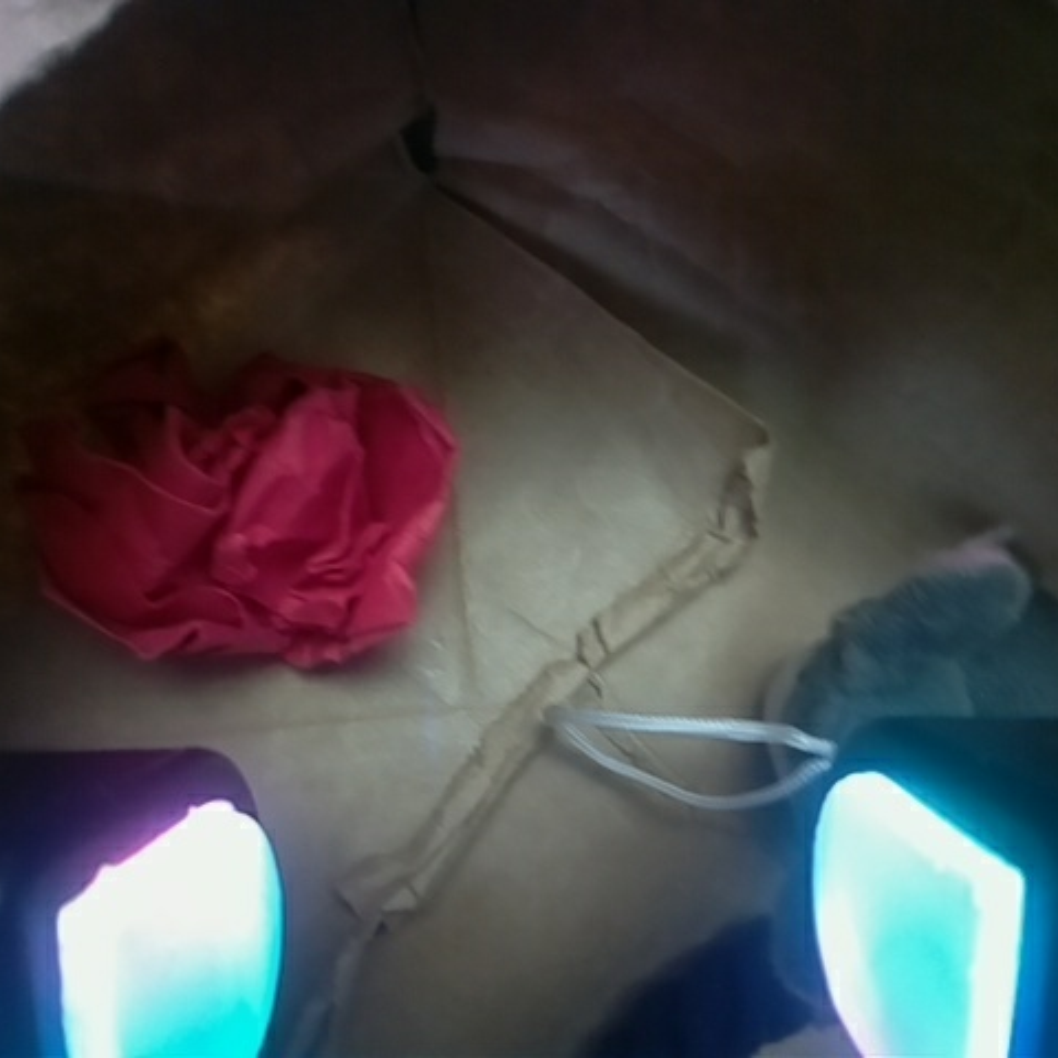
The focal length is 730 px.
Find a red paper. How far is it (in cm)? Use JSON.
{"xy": [263, 519], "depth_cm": 9.8}
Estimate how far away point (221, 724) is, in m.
0.125
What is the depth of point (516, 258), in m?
0.140
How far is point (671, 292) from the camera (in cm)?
13.8
